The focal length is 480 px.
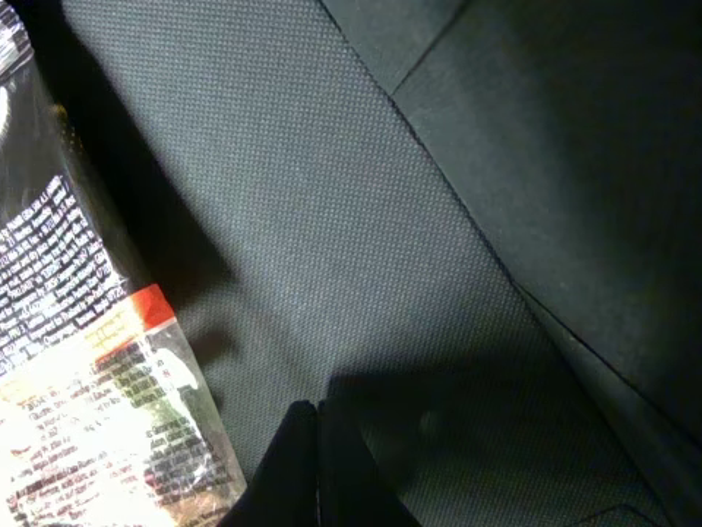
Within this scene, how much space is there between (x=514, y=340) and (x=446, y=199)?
3.1cm

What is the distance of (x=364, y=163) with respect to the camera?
9.0cm

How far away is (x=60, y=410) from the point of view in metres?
0.092

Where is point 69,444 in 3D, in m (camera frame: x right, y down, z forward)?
(-0.059, 0.038, 0.094)

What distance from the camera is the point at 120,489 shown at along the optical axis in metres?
0.095

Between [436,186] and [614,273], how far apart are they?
35 millimetres

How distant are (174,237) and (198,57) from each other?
3.6 centimetres

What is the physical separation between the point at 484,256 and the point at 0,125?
0.097m

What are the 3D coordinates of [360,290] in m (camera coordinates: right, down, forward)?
(0.002, 0.006, 0.098)

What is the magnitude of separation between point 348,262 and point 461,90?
3.8 centimetres

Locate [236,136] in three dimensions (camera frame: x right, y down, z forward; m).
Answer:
(-0.023, -0.025, 0.091)

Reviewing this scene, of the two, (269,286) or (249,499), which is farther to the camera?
(269,286)

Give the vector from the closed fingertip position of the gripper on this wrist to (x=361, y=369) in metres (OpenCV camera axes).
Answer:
(0.011, -0.012, 0.007)

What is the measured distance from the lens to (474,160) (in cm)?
8.7

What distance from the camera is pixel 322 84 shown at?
0.285 feet

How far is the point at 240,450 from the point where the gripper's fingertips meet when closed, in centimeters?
2.4

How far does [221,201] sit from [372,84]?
0.037 metres

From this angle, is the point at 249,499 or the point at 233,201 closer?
the point at 249,499

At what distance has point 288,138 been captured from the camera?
3.55 inches

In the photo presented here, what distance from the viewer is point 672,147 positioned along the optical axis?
8.4cm

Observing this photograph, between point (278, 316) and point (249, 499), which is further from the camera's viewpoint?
point (278, 316)

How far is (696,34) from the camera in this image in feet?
0.264

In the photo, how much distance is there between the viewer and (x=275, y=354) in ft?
0.338

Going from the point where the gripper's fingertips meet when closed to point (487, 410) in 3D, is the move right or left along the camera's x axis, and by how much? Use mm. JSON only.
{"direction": "right", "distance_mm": 36}
